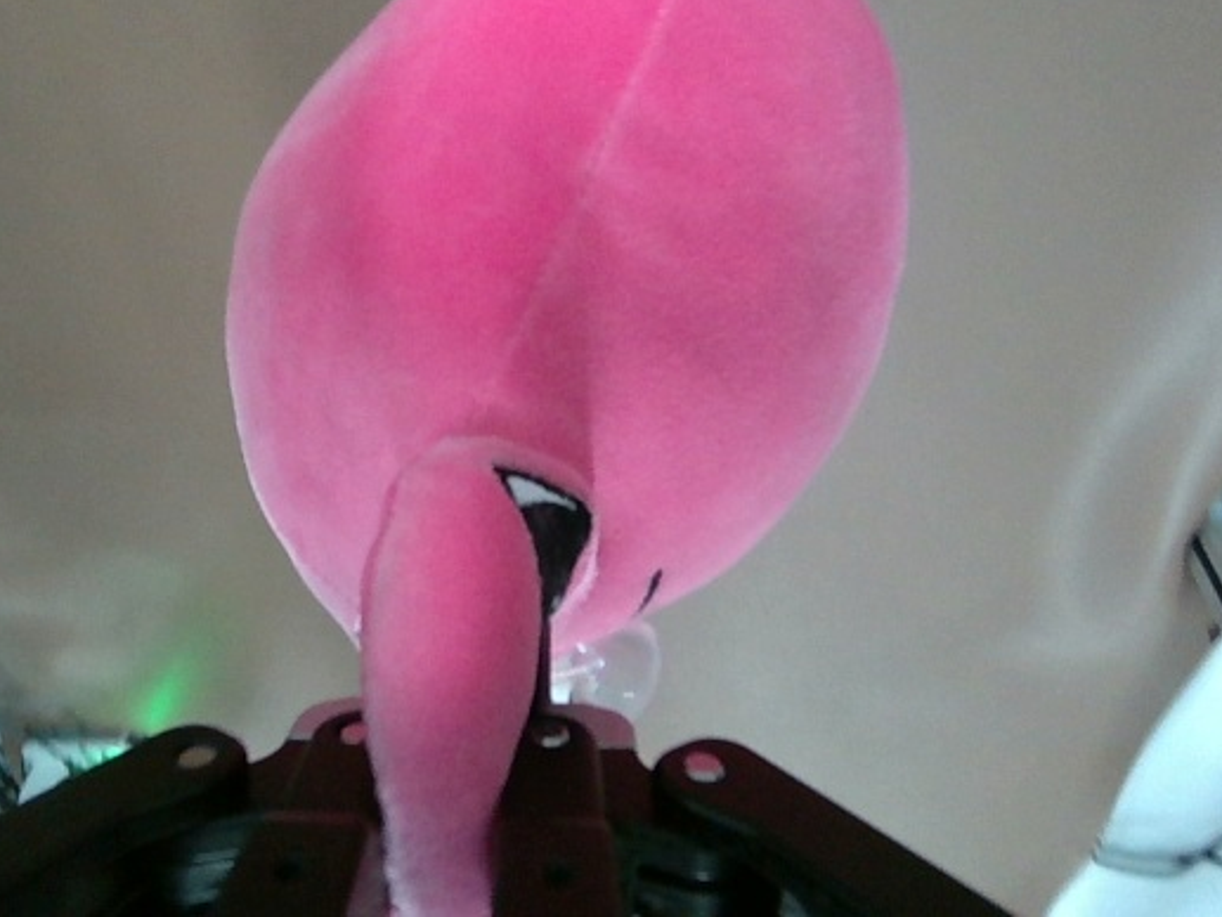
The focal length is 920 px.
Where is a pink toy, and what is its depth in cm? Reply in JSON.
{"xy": [568, 244], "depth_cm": 14.9}
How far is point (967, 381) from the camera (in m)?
0.529
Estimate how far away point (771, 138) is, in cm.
15.9
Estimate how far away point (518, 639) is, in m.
0.111
